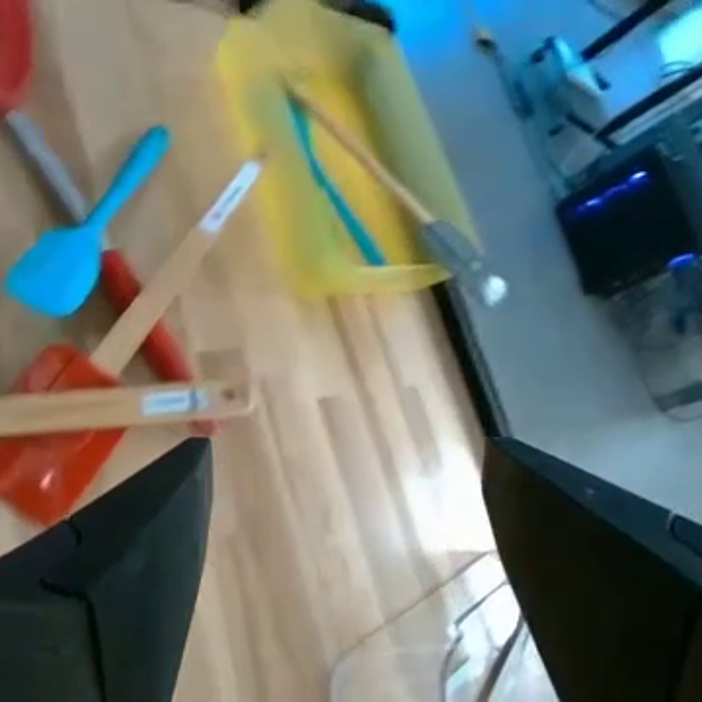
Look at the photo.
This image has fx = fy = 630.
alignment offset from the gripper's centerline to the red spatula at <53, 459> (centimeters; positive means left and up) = [14.0, -11.4]
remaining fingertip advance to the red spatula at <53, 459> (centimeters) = 19.4
